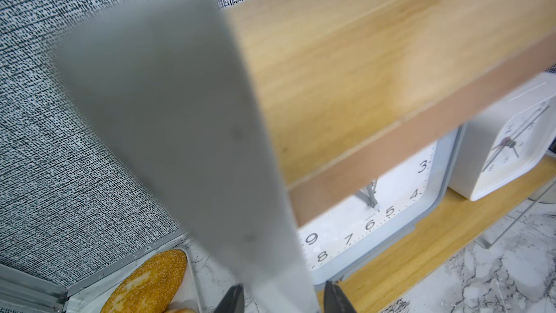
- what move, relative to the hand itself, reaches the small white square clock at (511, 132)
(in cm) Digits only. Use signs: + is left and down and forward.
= (-18.5, -4.2, +10.1)
